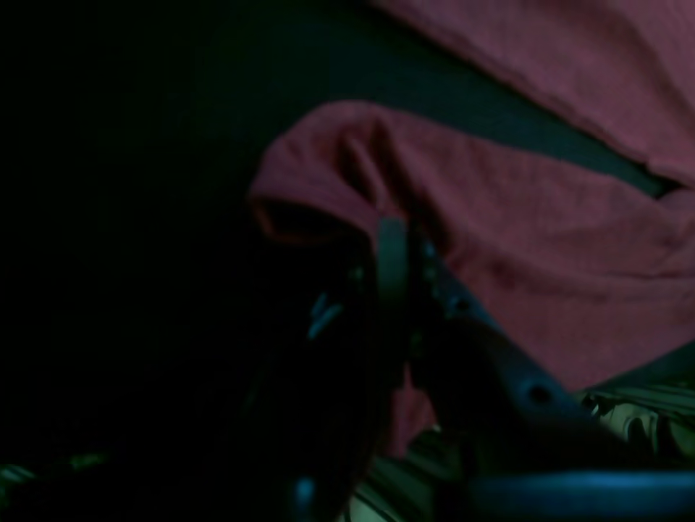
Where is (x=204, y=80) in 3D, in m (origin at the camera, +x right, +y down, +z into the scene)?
(-0.041, -0.052, 0.118)

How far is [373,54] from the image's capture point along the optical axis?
149 millimetres

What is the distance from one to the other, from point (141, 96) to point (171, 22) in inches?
0.92

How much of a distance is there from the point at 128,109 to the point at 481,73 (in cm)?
14.2

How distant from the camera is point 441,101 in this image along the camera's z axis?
16.2 centimetres

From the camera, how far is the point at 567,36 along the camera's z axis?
196 millimetres

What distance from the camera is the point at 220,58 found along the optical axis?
0.120 metres

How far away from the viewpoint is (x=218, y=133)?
4.69 inches

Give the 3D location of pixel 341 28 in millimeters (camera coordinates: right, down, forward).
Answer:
(-2, -83, 142)

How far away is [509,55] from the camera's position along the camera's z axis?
0.580 ft

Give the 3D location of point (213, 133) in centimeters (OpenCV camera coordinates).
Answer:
(-3.9, -3.7, 11.8)

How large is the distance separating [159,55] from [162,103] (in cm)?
1.3

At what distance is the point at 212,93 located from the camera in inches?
4.67

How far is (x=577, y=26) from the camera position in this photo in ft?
0.663

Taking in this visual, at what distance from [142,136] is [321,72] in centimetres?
6.1

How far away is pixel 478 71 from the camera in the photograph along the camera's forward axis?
0.173 meters

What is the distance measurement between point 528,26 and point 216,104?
16.0cm
